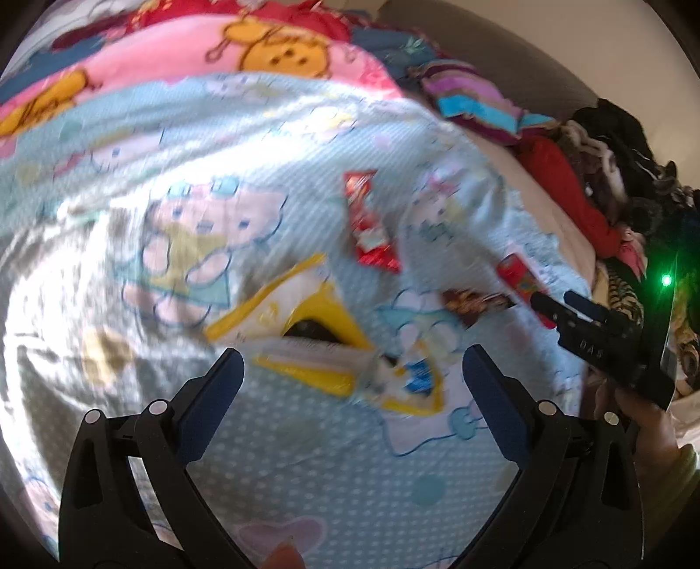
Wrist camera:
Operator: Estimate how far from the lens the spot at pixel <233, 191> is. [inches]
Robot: 6.8 inches
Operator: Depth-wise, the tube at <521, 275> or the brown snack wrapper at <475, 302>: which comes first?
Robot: The brown snack wrapper
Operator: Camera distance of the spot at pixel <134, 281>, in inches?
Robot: 4.4 inches
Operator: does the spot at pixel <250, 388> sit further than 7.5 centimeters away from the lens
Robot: Yep
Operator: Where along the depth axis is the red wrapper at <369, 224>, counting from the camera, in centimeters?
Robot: 19.2 centimeters
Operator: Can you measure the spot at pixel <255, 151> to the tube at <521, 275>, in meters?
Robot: 0.276 meters
